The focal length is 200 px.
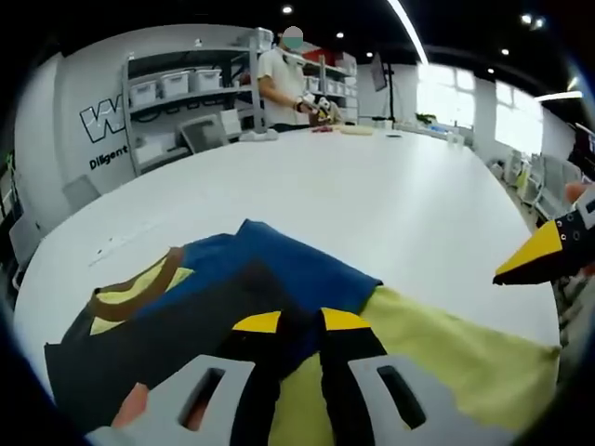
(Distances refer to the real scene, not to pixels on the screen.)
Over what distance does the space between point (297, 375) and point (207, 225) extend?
213 mm

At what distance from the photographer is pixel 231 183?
372 mm

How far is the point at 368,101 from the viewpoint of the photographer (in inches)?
164.20

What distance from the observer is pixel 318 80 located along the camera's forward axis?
2.653 meters

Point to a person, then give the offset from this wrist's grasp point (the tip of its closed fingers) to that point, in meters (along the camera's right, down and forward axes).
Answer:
[284,84], offset (-0.119, -0.980, 0.956)

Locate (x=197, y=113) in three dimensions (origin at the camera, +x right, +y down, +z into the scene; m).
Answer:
(-1.346, -1.407, 1.998)

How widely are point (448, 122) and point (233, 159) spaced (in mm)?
5628

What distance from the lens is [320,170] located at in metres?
0.408

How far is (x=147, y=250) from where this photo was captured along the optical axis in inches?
7.71

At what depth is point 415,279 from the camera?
0.147 meters

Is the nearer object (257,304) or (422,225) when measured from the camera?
(257,304)

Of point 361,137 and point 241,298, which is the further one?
point 361,137

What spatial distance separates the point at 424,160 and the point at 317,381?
2.046ft

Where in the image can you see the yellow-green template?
(465, 353)

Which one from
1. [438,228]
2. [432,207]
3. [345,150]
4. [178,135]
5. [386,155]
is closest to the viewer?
[438,228]

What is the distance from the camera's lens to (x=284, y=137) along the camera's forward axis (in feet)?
3.039

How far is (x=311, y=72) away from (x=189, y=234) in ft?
12.774

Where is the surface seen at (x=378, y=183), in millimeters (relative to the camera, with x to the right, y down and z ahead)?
(139, -72, 334)

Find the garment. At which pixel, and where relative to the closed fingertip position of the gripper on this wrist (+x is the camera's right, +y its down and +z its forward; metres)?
(279, 274), offset (-0.016, -0.009, 0.031)

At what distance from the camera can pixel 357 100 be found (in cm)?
402.3
